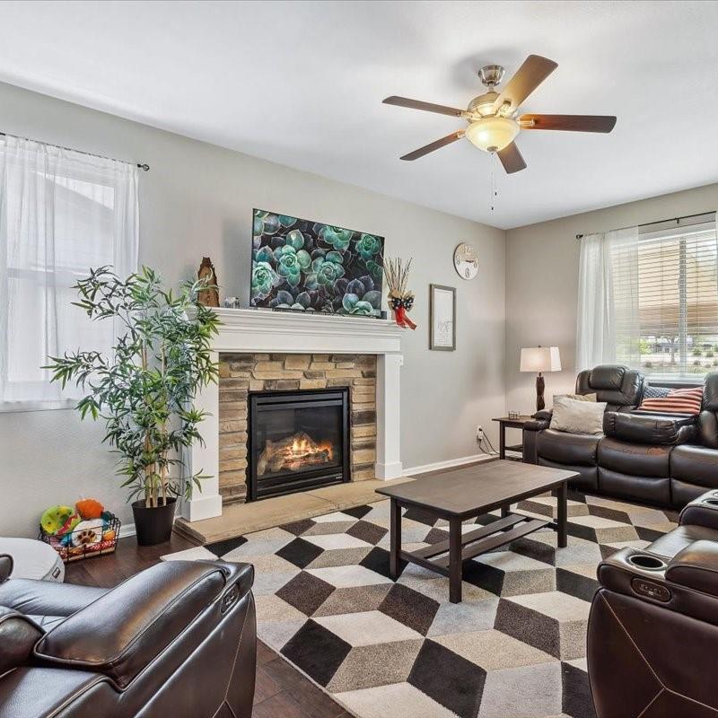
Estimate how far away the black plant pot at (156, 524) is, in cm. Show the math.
Edges: (158, 498), (158, 545)
Actual span ≈ 28.2 cm
Span in pixels = 545 - 498 = 47 px
Focal length ≈ 490 px
Distance = focal length · actual span / span in pixels = 490 · 28.2 / 47 = 294.0 cm
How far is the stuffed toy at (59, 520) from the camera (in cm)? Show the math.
Edges: (39, 519), (80, 519)
Actual span ≈ 22.8 cm
Span in pixels = 80 - 39 = 41 px
Distance = focal length · actual span / span in pixels = 490 · 22.8 / 41 = 272.5 cm
